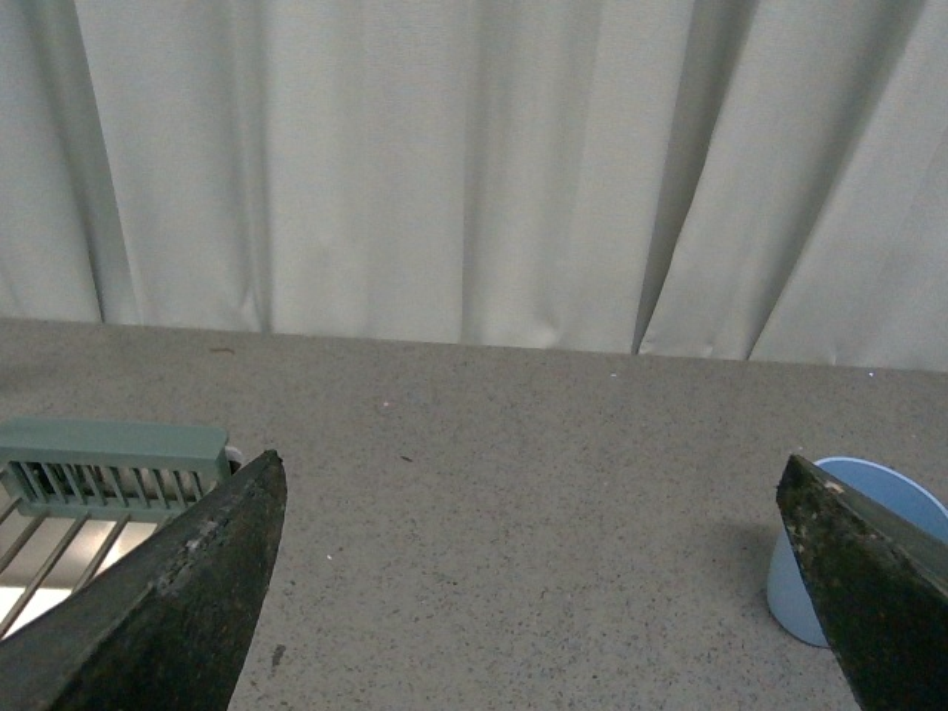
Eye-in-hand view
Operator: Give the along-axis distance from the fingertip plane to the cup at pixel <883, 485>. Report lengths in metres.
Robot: 0.193
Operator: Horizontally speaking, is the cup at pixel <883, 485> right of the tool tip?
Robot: yes
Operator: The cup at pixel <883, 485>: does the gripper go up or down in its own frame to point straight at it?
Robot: down
